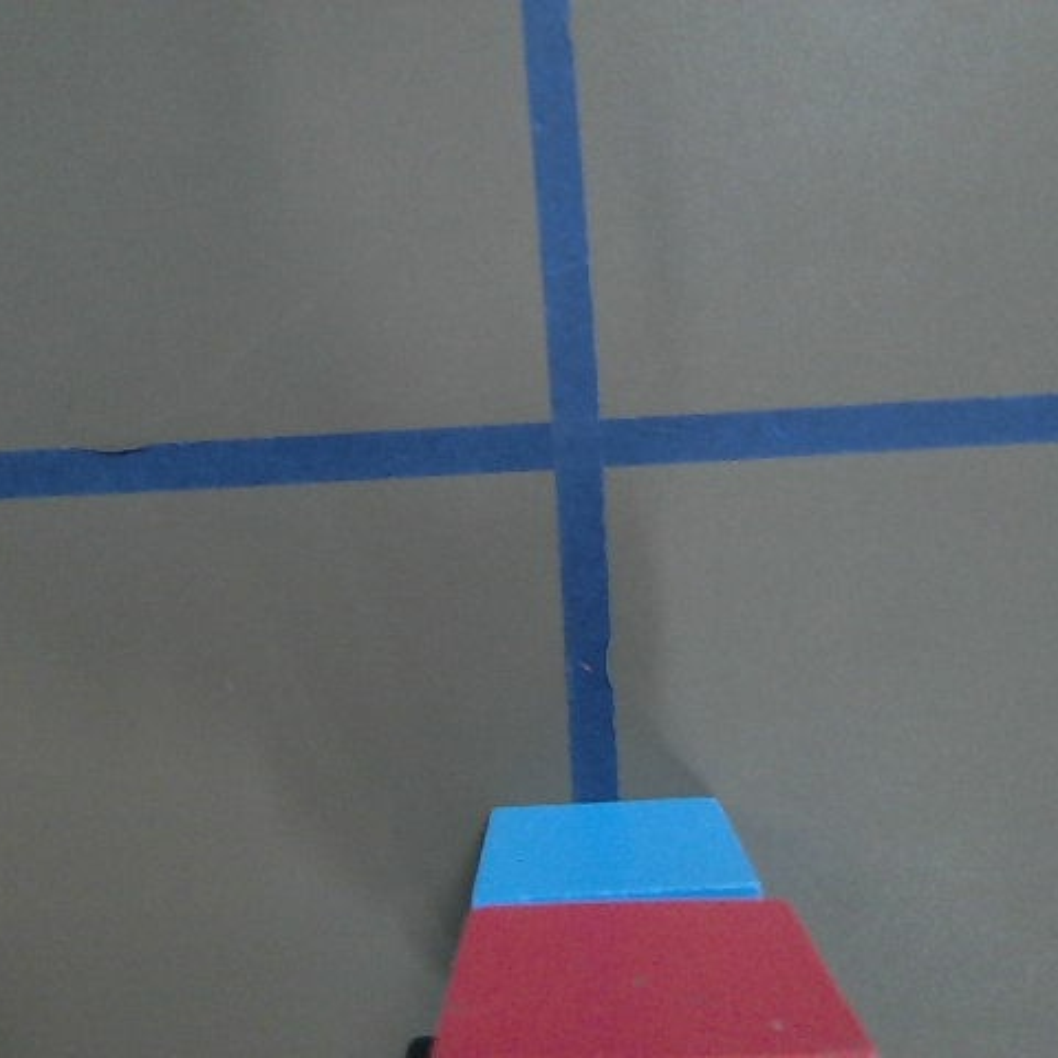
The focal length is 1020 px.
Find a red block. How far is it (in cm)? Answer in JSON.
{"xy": [668, 979], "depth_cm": 14.0}
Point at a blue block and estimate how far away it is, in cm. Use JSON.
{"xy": [675, 838], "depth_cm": 19.6}
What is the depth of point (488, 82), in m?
0.21
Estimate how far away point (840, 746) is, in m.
0.22
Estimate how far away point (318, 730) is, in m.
0.22
